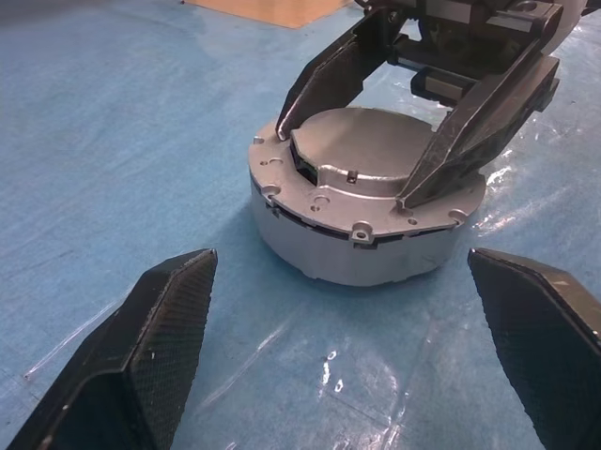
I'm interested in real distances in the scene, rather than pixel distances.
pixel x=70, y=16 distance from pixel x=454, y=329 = 45.4 cm
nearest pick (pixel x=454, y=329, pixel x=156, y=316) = pixel x=156, y=316
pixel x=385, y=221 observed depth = 12.0 cm
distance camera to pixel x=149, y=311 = 6.8 cm
